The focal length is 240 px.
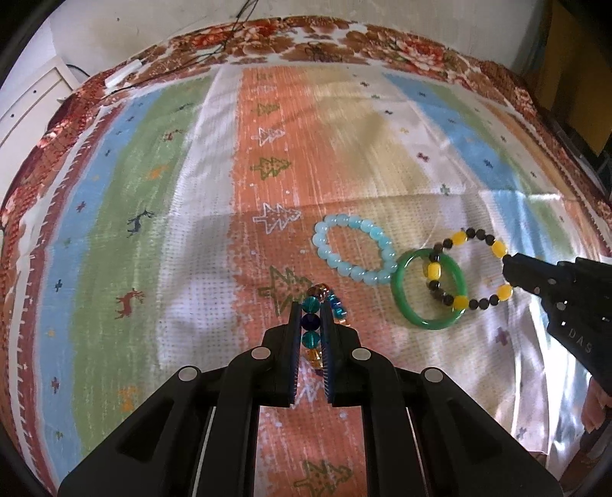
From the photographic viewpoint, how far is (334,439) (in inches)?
4.82

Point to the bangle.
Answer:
(402, 301)

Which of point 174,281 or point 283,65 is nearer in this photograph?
point 174,281

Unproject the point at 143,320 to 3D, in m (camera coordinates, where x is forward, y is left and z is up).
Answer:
(0.148, 0.134, -0.055)

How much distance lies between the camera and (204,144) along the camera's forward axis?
0.823 feet

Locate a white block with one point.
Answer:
(122, 75)

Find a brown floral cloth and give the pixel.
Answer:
[344, 38]

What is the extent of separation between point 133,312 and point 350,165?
254 mm

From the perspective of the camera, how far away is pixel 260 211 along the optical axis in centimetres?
20.6

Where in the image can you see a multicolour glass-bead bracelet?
(311, 321)

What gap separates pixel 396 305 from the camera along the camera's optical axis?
0.17 metres

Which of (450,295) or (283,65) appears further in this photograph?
(283,65)

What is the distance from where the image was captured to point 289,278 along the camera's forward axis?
0.18m

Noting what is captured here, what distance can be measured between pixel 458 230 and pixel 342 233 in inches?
5.01

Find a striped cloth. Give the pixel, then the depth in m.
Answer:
[152, 190], 0.211 m

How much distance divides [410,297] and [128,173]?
1.149 feet

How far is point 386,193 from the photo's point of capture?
224mm

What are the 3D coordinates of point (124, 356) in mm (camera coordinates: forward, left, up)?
(131, 150, -84)

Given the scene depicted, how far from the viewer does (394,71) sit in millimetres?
442

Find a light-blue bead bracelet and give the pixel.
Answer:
(337,263)

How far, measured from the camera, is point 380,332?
16.3cm

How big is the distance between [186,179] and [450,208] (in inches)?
11.42

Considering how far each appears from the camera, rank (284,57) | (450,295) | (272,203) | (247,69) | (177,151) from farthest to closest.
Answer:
(284,57) → (247,69) → (177,151) → (272,203) → (450,295)
